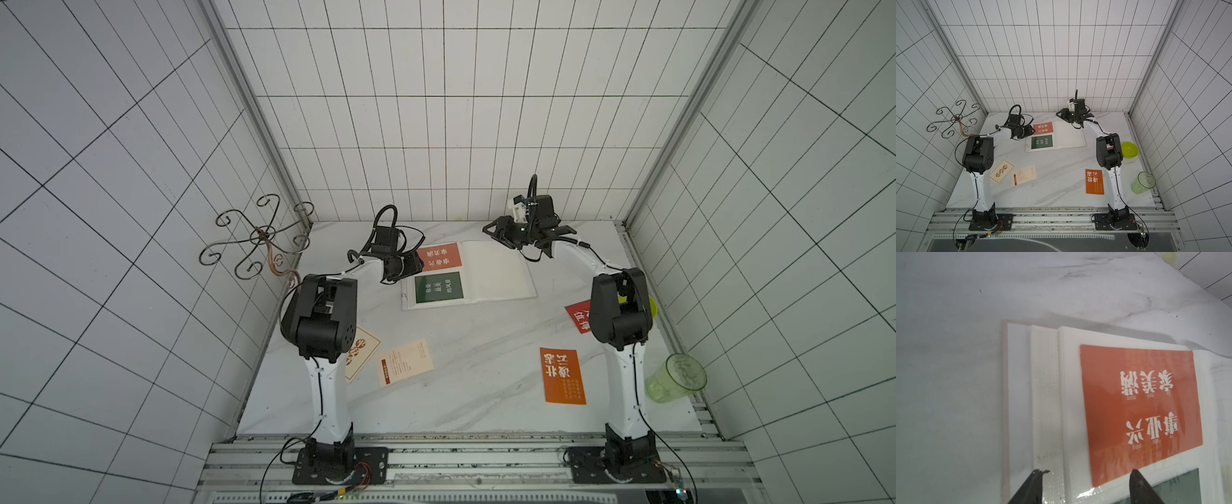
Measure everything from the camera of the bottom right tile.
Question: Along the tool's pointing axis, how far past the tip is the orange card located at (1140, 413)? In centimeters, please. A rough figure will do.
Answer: 5 centimeters

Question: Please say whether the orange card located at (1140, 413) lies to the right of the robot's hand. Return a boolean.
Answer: true

